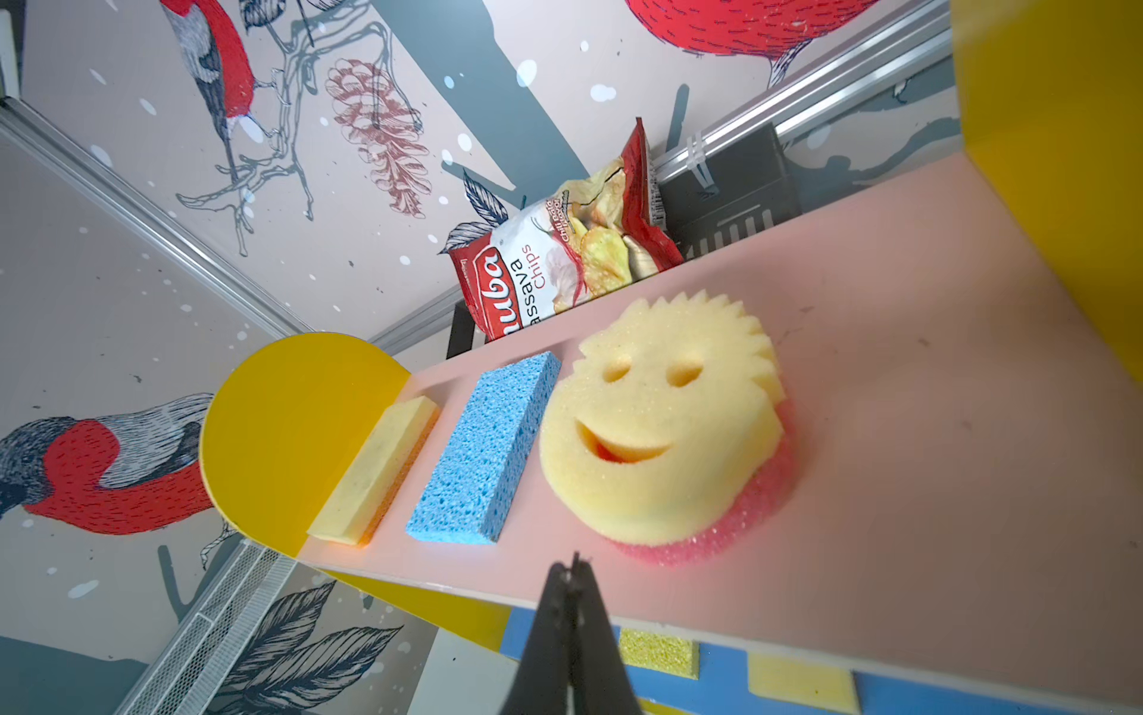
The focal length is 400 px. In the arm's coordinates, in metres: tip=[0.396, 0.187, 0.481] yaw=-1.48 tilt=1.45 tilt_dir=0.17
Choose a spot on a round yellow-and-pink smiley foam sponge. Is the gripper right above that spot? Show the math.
Round yellow-and-pink smiley foam sponge: at (661, 426)
Where the gripper would land: (685, 678)
Error right in the image ~ 0.023 m (measured parallel to the ground, though from here the point appears left of the landing spot)
Error up in the image ~ 0.054 m
Image right, in the arm's axes = (cos(yaw), sin(yaw)) = (cos(-1.48), sin(-1.48)) = (0.091, -0.996)
Image up, in the arm's axes = (-sin(yaw), cos(yaw)) = (0.996, 0.091)
Move = error right * image right + error up * image up = 0.023 * (0.091, -0.996) + 0.054 * (0.996, 0.091) = (0.056, -0.018) m
Target = tip + move = (0.396, 0.187) + (0.056, -0.018) = (0.452, 0.169) m
Distance to move = sqrt(0.056**2 + (-0.018)**2) = 0.059 m
Lined up (within 0.02 m)? 0.059 >= 0.02, so no
